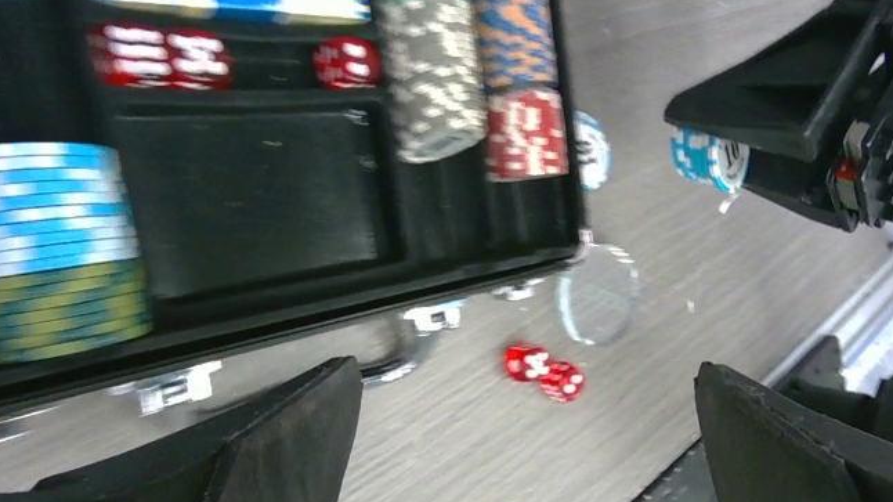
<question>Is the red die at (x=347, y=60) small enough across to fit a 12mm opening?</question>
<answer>no</answer>
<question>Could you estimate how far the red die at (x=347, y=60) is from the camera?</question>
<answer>I'd say 0.238m.</answer>
